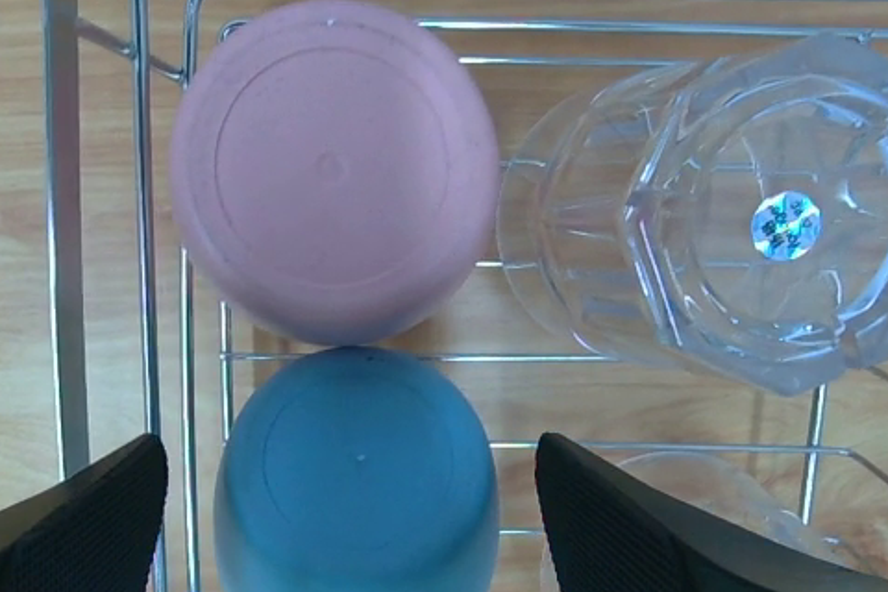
Question: If you compare how far the silver dish rack at (65, 28) and the blue cup at (357, 520) are from the gripper's fingertips, which one is closer?
Answer: the blue cup

Question: which direction does the pink cup at (337, 158) need to be dragged to reach the silver dish rack at (65, 28), right or left?
Answer: left

Question: With respect to the picture, does the silver dish rack at (65, 28) head down or up to reach the pink cup at (337, 158)?
Answer: down

